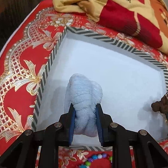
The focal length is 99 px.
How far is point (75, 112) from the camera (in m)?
0.11
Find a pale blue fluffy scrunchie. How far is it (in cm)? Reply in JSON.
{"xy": [84, 94], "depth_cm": 11.5}
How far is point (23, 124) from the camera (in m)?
0.14
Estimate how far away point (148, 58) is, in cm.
23.5
